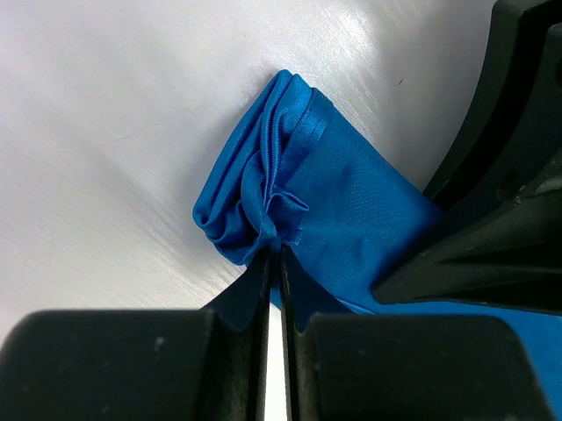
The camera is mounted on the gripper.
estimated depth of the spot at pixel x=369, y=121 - 145 mm.
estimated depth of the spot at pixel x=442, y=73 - 143 mm.
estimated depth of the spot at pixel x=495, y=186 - 107 mm.
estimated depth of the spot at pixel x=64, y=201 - 135 mm.
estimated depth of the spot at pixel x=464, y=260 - 129 mm.
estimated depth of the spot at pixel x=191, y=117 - 133 mm.
